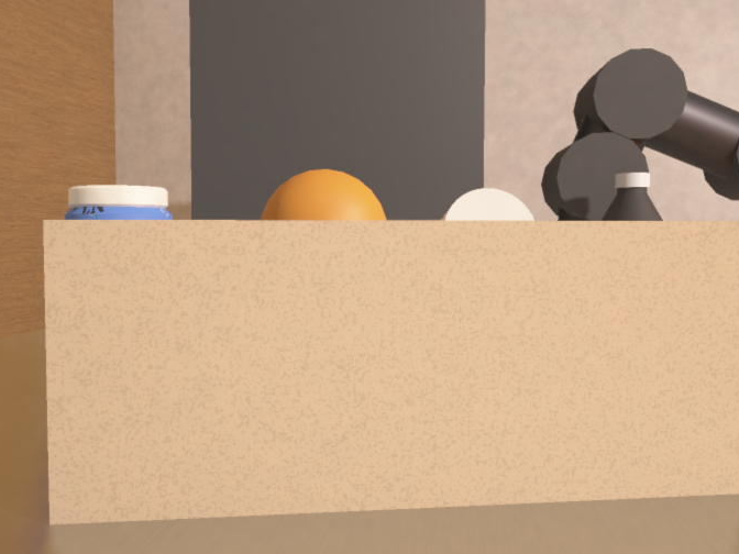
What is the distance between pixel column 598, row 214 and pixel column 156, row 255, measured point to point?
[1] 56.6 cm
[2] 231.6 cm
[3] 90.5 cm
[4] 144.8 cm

[1]

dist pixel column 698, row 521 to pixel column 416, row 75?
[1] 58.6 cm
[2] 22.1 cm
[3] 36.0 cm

[1]

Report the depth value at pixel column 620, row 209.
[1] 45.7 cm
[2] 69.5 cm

[2]

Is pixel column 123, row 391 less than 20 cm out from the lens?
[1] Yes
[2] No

[2]

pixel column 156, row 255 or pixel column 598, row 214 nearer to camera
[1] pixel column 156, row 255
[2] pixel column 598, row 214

[1]

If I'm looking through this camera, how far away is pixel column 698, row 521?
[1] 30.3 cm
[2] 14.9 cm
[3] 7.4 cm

[1]

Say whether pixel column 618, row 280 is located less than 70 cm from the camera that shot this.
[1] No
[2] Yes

[2]

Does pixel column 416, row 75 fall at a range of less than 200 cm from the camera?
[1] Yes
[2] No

[1]

